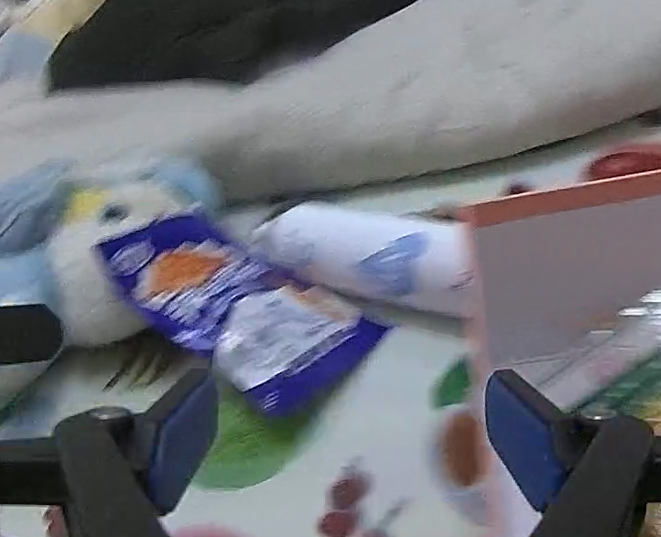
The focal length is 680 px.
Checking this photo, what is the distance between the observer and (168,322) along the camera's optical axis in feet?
1.37

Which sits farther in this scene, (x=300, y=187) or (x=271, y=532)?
(x=300, y=187)

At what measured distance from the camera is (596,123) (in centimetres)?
53.2

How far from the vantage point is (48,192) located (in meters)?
0.47

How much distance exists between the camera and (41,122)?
0.74 meters

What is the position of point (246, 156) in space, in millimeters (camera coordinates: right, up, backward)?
(-73, 96, -578)

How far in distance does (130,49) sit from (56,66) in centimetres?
16.7

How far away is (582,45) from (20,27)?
3.760 feet

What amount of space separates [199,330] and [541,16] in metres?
0.44

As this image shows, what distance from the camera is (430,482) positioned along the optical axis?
1.133 feet

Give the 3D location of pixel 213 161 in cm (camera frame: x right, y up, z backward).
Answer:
(-10.2, 9.3, -58.2)

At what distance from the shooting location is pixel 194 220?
0.51 metres

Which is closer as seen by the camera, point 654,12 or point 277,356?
point 277,356

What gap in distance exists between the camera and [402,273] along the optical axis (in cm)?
42.6

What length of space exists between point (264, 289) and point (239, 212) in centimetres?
17.7

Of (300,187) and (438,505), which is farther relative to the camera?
(300,187)

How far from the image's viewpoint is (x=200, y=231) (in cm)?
50.2

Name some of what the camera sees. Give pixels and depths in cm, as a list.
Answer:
- box (615,252): 33.9 cm
